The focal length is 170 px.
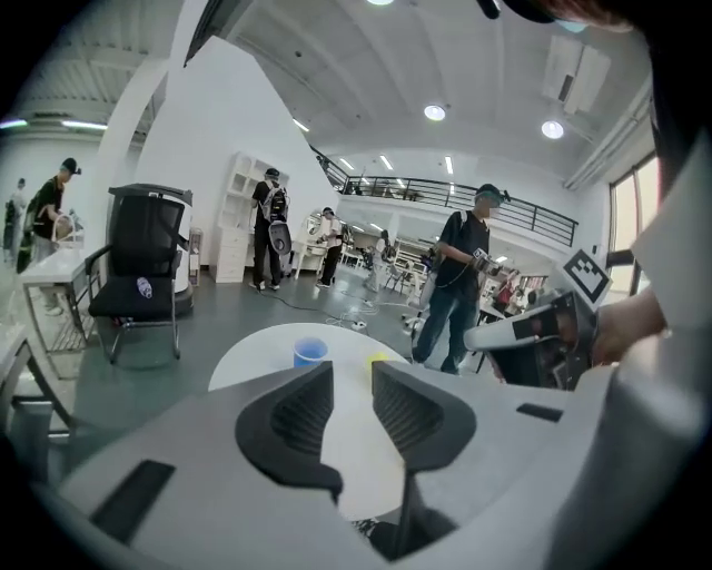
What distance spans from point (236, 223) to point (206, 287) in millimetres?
1092

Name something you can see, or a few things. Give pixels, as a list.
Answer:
- railed mezzanine (423, 193)

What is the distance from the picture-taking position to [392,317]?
2828 millimetres

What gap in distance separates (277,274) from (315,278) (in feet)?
4.477

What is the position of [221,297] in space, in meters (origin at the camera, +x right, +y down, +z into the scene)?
(-1.560, 0.181, 1.677)

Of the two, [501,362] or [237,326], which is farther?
[237,326]

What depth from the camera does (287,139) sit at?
2318 mm

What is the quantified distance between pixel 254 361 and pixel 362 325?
6.242ft

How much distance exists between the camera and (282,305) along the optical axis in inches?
80.98

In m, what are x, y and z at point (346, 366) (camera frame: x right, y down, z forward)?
(-0.019, 0.215, 0.400)

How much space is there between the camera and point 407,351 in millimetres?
1908

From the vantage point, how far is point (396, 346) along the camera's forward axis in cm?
194.6

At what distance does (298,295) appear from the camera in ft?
8.353

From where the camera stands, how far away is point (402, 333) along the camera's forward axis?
2.344 m

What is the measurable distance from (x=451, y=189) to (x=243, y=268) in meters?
5.648

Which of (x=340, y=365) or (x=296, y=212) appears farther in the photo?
(x=296, y=212)

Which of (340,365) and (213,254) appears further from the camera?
(213,254)

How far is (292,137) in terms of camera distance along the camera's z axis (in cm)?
236.5
